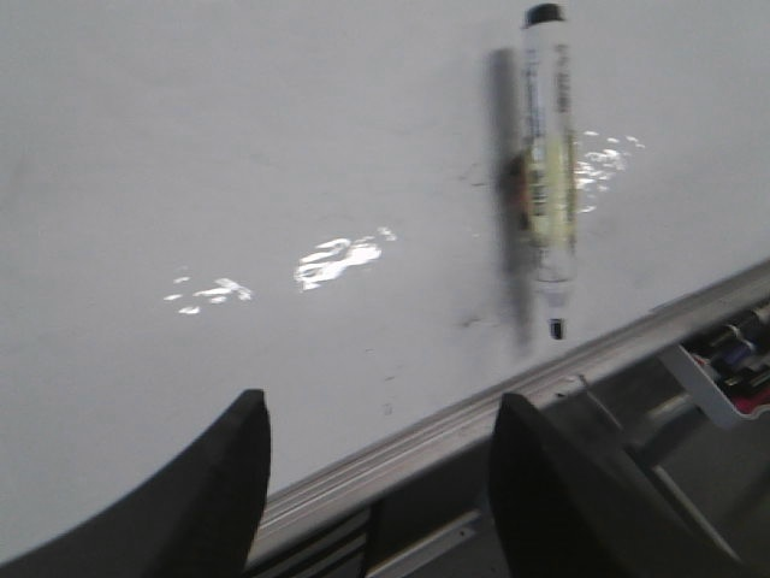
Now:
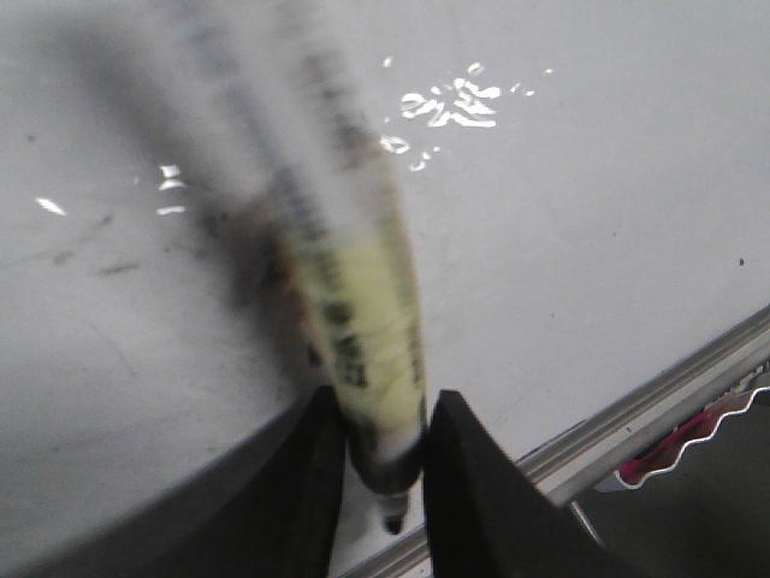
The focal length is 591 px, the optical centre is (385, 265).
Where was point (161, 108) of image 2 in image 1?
[490, 120]
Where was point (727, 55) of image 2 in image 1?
[748, 81]
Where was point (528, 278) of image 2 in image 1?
[647, 202]
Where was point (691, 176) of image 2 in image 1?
[737, 149]
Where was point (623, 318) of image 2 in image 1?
[708, 232]
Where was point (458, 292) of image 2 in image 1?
[611, 206]
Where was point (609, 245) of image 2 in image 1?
[692, 187]
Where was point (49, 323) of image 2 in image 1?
[455, 203]
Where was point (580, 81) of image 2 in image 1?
[662, 99]
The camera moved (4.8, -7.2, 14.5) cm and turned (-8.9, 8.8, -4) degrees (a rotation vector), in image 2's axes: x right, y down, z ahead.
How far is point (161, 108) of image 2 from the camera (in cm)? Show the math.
Same point in image 1: (490, 120)
Lens distortion: small
Without the rotation = (490, 120) rotated by (8.9, -8.8, 4) degrees = (414, 26)
Disparity in x = 414 − 161 = 253 px
Pixels from centre = 414 − 385 = 29 px
Depth = (focal length × move right − pixels from centre × move ahead) / disparity = (591 × 4.8 − 29 × 14.5) / 253 = (2836.8 − 420.5) / 253 = 2416.3 / 253 = 9.6 cm
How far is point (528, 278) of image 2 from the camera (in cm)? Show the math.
Same point in image 1: (647, 202)
Lens distortion: small
Without the rotation = (647, 202) rotated by (8.9, -8.8, 4) degrees = (556, 128)
Disparity in y = 128 − 278 = -150 px
Pixels from centre = 128 − 265 = -137 px
Depth = (focal length × move down − pixels from centre × move ahead) / disparity = (591 × (-7.2) − (-137) × 14.5) / (-150) = (-4255.2 − (-1986.5)) / (-150) = -2268.7 / (-150) = 15.1 cm
